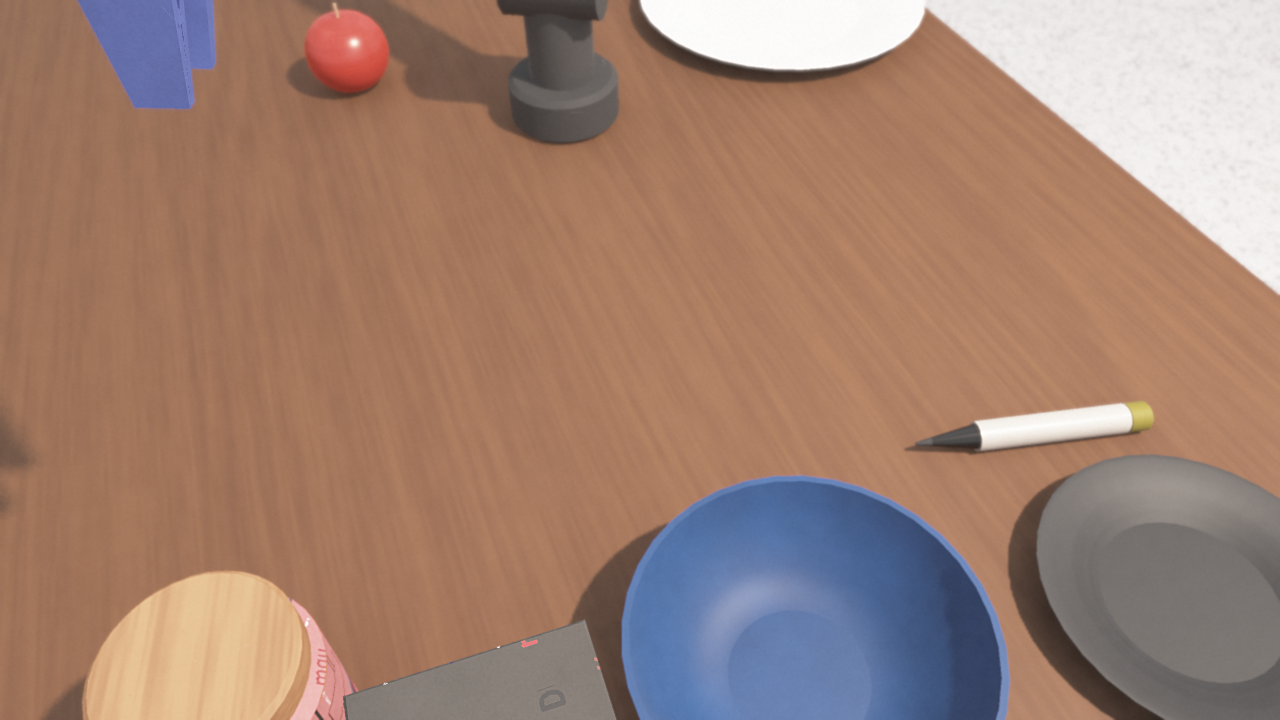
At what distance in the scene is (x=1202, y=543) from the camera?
437 millimetres

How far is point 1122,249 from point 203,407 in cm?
56.0

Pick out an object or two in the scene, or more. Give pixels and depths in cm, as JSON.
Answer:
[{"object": "marker", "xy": [1047, 427], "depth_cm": 47.0}]

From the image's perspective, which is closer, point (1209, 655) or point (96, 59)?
point (1209, 655)

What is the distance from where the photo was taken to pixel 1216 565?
0.429 meters

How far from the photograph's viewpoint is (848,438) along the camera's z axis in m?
0.485

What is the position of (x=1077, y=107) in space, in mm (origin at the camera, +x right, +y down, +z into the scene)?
(1055, -609, 2203)

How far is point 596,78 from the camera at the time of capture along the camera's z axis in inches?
25.70

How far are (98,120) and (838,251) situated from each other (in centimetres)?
55.4

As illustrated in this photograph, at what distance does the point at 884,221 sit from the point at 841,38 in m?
0.223

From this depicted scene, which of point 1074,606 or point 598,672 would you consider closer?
point 598,672

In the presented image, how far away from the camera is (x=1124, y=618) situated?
1.351ft

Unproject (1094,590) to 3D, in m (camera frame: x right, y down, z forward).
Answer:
(0.208, 0.106, 0.419)

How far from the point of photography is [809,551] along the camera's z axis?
422mm

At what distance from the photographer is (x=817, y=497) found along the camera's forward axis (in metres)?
0.415

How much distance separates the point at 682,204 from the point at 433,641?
330 mm

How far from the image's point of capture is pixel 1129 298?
0.551 meters

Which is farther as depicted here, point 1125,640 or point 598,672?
point 1125,640
